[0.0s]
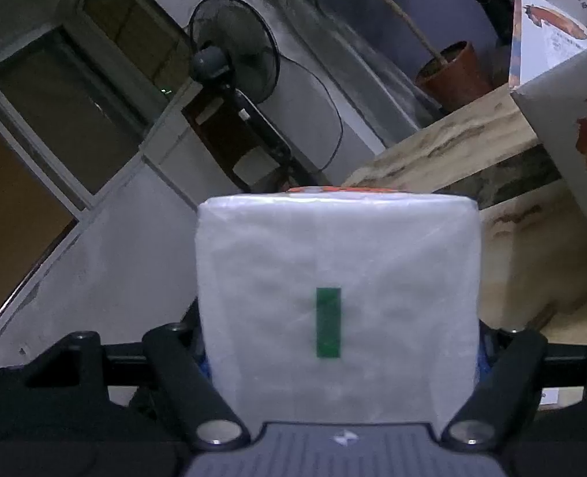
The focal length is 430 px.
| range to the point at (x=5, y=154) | 2.33 m |
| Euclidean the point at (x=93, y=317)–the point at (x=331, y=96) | 1.91 m |
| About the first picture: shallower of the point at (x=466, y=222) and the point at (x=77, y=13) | The point at (x=466, y=222) |
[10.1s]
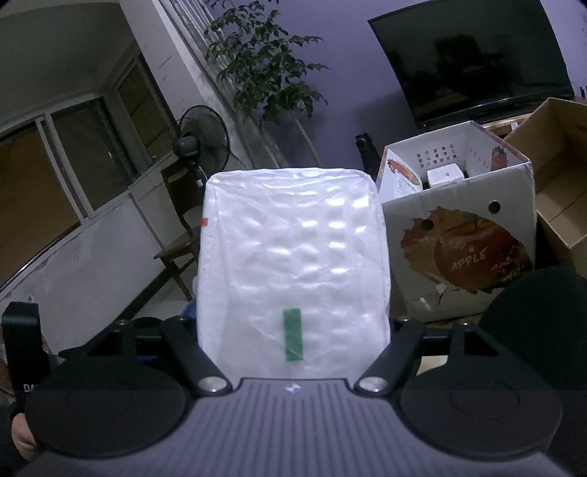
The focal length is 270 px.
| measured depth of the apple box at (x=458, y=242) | 0.28 m |
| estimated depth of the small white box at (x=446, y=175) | 0.46 m |
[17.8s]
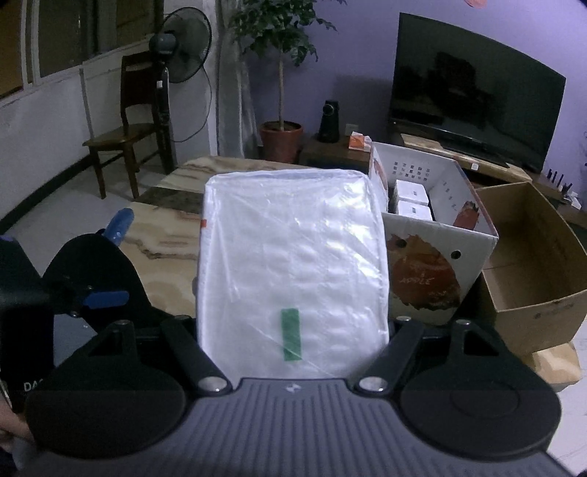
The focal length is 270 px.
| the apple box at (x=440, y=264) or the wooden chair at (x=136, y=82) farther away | The wooden chair |
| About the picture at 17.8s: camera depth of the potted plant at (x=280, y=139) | 1.40 m |
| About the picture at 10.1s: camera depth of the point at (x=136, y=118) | 2.49 m |
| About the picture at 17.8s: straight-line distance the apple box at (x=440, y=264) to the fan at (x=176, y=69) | 1.44 m |
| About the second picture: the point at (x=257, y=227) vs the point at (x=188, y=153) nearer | The point at (x=257, y=227) |
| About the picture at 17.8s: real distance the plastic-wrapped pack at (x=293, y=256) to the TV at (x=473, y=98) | 1.57 m |
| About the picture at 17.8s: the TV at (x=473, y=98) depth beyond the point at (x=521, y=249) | 0.59 m |
